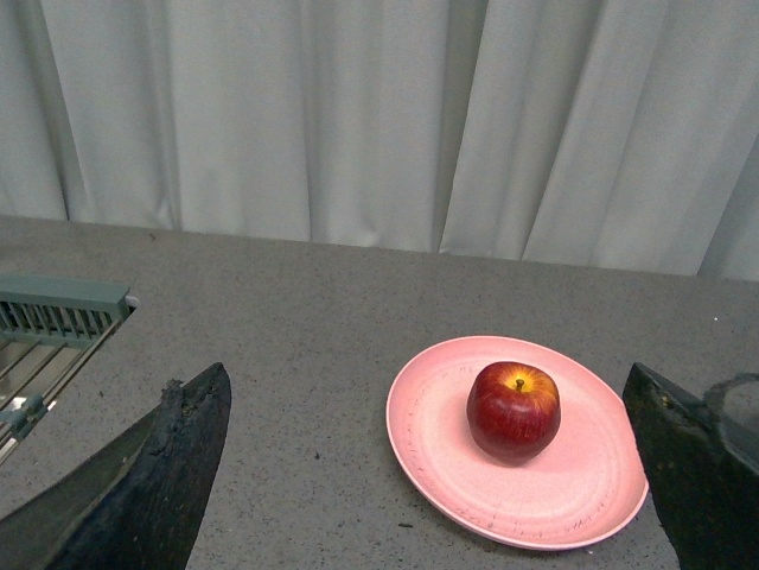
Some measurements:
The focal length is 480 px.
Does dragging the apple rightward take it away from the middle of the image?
yes
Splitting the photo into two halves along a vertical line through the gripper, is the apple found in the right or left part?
right
